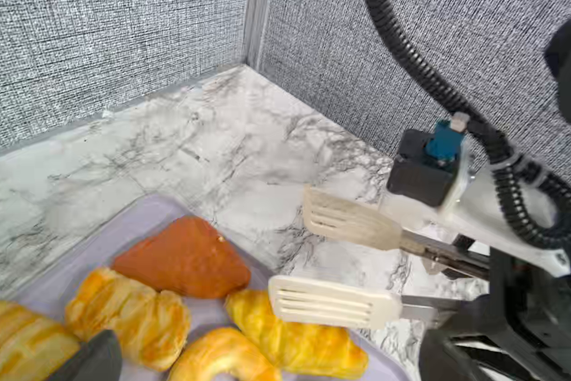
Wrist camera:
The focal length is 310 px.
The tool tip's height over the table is nine inches.
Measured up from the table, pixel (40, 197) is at zero inches.
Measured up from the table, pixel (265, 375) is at one inch.
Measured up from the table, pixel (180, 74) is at zero inches.
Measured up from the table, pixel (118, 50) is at three inches.
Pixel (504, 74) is seven inches above the table.
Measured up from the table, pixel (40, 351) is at two inches.
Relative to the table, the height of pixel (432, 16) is eight inches.
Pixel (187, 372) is one inch above the table.
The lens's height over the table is thirteen inches.
